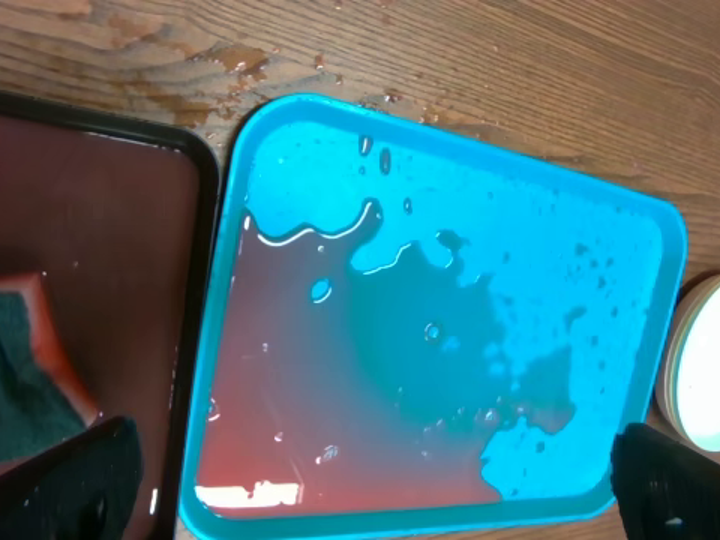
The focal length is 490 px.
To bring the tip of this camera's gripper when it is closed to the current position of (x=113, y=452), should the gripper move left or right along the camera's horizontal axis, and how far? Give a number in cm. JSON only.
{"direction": "left", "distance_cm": 4.6}

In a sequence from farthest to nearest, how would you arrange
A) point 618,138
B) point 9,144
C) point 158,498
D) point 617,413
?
point 617,413
point 618,138
point 158,498
point 9,144

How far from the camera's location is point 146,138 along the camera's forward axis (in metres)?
0.28

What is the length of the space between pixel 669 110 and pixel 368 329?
341 mm

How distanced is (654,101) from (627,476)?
1.425 ft

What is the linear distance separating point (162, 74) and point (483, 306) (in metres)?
0.27

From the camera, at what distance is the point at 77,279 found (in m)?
0.28

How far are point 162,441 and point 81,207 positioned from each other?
151mm

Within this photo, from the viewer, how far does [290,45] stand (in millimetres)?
306

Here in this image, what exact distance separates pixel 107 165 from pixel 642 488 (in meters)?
0.29

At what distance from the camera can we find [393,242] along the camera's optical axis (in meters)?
0.35

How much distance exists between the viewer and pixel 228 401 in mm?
323

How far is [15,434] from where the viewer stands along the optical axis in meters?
0.26

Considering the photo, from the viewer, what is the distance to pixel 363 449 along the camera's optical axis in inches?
14.43

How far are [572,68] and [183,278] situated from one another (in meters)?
0.33

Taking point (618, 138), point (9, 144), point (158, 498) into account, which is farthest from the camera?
point (618, 138)

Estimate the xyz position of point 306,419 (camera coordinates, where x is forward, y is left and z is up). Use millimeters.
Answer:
(346, 37, -106)

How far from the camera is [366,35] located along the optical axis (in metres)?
0.32

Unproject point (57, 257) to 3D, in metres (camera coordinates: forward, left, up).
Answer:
(0.277, 0.169, 0.007)

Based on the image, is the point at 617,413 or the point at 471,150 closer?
the point at 471,150

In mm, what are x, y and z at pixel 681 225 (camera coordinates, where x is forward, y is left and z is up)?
(430, -294, 40)

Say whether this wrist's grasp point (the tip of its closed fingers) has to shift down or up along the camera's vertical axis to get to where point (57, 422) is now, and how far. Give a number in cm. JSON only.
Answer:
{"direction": "down", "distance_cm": 4.8}

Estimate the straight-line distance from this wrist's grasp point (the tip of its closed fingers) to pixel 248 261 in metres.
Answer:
0.23

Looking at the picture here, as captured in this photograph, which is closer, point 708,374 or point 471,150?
point 471,150

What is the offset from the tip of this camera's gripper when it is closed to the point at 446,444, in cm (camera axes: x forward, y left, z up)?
(29.8, -6.8, -10.8)

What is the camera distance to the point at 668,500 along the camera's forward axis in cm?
7.7

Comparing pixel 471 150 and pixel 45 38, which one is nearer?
pixel 45 38
